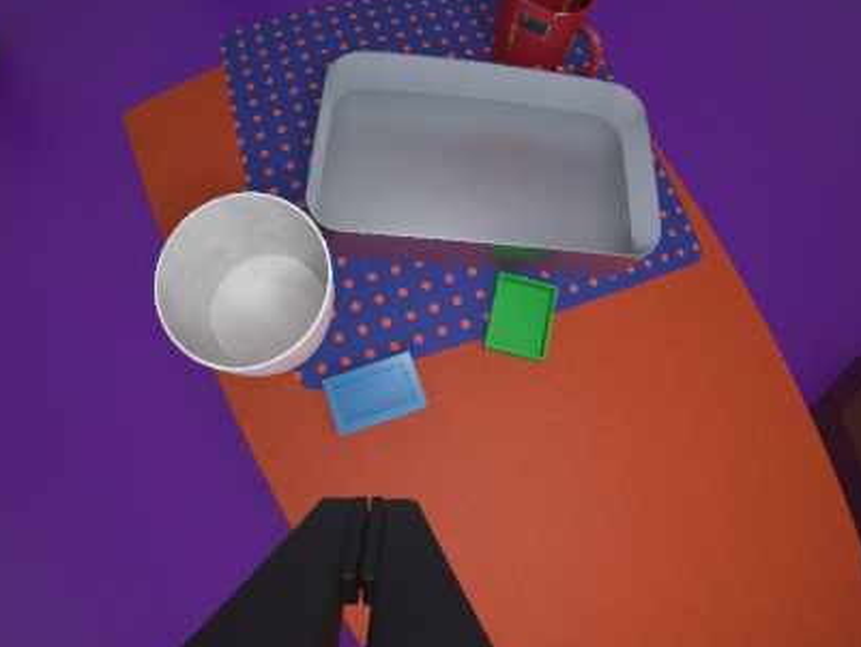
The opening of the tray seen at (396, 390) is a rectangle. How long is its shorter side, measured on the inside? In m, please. 0.03
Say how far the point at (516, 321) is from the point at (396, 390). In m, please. 0.12
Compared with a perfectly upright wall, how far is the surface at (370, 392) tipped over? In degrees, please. 90
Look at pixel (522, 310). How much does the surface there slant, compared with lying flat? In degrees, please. 0
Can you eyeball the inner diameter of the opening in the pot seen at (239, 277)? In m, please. 0.12
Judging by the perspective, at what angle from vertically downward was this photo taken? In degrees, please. 13
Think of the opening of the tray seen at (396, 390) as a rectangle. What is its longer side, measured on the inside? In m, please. 0.06
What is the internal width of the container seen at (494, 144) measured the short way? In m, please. 0.18
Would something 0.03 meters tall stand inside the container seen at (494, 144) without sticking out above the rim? yes
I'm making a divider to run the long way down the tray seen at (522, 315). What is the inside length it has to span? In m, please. 0.06
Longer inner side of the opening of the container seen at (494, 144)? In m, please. 0.30
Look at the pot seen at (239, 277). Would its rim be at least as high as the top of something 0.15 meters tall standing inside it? no
